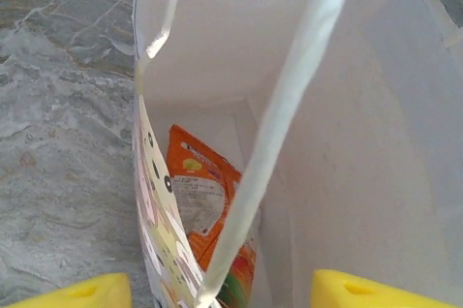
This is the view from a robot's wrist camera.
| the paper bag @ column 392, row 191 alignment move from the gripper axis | 11.1 cm to the right, 5.6 cm down |
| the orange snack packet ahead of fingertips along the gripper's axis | 23.0 cm |
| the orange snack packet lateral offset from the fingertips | 1.1 cm to the left |
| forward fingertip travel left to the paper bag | 13.7 cm |
